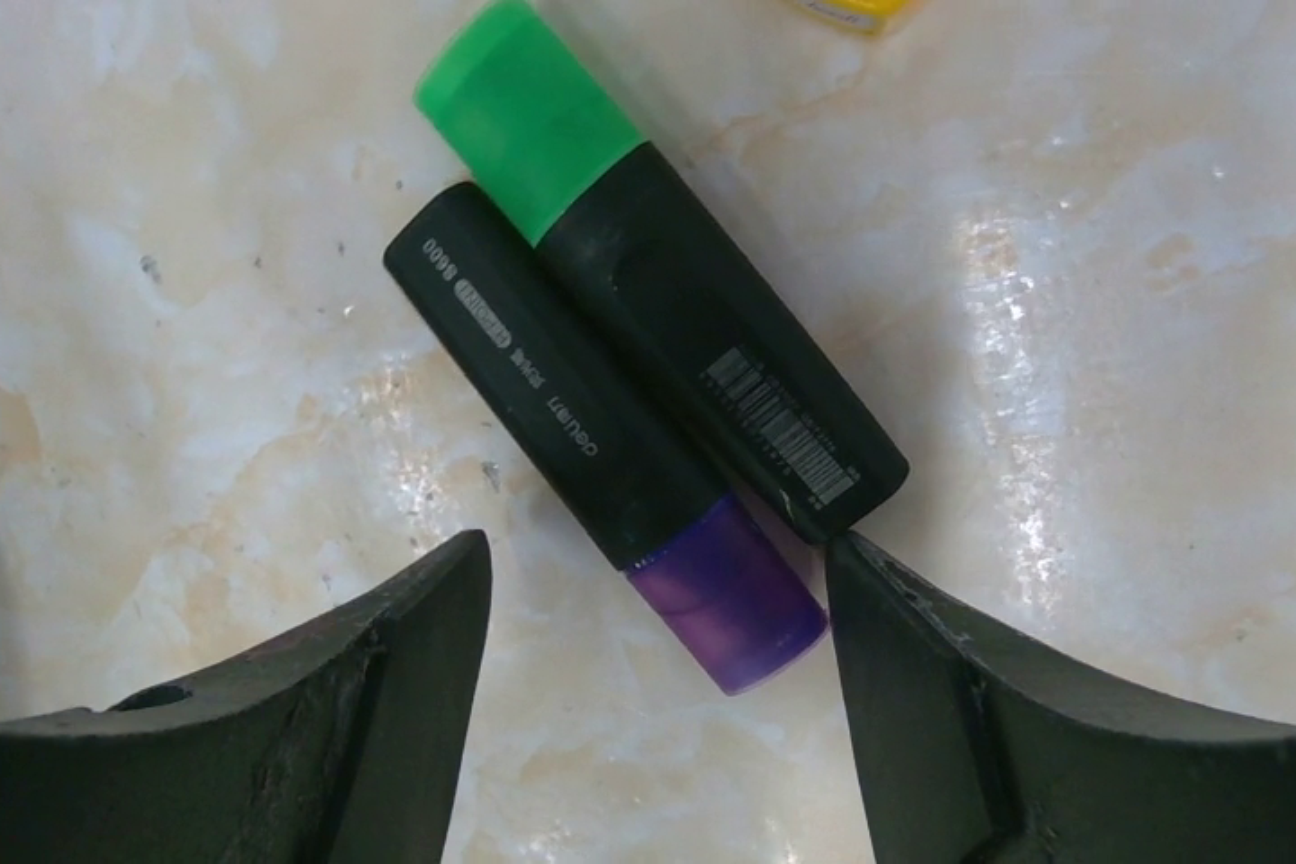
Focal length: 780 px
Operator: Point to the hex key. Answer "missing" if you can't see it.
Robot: missing
Operator: How wide is the purple-capped marker at pixel (x=609, y=440), for grasping purposes in metres? Answer "missing" if you can't see it.
Robot: 0.022
